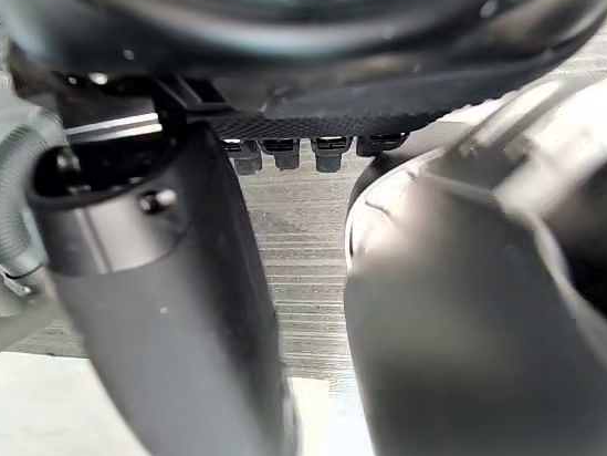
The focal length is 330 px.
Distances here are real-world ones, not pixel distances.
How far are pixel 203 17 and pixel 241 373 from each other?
5.9 cm

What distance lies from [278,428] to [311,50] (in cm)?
7.5

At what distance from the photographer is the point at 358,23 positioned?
4.5cm

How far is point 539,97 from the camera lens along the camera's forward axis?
143 mm

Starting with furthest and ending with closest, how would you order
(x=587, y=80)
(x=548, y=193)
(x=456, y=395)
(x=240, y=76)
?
1. (x=587, y=80)
2. (x=548, y=193)
3. (x=456, y=395)
4. (x=240, y=76)

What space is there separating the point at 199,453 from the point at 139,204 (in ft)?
0.169

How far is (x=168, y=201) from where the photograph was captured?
0.164 feet

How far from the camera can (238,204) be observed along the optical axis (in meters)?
0.068

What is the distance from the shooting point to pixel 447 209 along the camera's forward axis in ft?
0.386

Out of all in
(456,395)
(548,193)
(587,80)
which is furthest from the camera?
(587,80)

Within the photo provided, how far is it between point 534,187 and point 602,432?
0.068 meters

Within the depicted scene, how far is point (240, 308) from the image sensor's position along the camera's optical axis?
0.210ft

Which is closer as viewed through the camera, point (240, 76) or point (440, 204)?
point (240, 76)

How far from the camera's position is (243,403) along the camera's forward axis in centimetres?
6.6

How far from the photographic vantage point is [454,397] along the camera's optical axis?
7.1cm

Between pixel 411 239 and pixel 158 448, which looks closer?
pixel 158 448

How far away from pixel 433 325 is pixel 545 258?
34 millimetres

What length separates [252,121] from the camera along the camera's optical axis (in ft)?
0.266

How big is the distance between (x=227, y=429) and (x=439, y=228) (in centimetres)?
8.6

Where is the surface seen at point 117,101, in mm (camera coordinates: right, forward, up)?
(-30, 53, 20)

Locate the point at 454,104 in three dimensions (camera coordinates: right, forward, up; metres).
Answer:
(0.028, 0.064, 0.023)

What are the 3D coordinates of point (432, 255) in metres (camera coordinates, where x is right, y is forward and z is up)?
(0.041, 0.105, -0.009)

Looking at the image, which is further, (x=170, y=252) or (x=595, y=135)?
(x=595, y=135)
